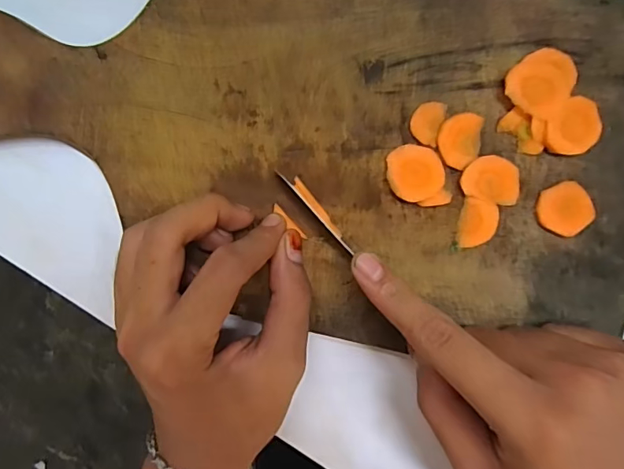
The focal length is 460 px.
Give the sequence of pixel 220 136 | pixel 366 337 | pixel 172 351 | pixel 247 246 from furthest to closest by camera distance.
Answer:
pixel 366 337 > pixel 220 136 > pixel 247 246 > pixel 172 351

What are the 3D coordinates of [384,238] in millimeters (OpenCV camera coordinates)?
(35, 0, 245)

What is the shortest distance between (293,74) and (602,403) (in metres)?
0.180

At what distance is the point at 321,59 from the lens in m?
0.225

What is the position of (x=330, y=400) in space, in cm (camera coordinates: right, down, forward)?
(0.8, 9.1, 27.7)

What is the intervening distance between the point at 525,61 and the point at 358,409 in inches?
7.96

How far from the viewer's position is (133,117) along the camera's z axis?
222 millimetres

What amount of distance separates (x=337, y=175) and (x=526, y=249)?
0.100 metres

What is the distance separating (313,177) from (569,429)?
0.454 ft

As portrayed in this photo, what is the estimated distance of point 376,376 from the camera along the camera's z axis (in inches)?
11.00

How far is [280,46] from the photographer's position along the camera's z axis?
22.2 centimetres

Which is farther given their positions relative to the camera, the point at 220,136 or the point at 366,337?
the point at 366,337

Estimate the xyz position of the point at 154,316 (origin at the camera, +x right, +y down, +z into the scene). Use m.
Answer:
(-0.068, 0.035, 0.194)

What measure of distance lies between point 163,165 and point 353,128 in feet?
0.328

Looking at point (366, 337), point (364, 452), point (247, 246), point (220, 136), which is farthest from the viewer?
point (364, 452)

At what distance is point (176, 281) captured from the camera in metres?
0.200

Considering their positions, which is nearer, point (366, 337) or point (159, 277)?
point (159, 277)

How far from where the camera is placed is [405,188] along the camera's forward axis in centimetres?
23.4

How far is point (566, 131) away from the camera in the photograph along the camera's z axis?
0.769 feet

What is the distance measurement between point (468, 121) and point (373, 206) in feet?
0.201

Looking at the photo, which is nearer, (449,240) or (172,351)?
(172,351)

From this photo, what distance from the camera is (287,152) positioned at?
9.14 inches

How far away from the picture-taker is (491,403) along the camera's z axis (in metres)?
0.191
